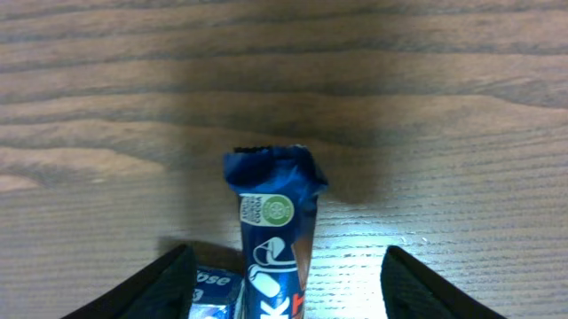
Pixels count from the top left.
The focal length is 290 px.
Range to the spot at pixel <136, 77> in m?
0.116m.

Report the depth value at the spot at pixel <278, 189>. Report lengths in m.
0.094m.

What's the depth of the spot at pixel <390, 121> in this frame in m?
0.111m.

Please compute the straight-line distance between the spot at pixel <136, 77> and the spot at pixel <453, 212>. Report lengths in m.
0.139m.

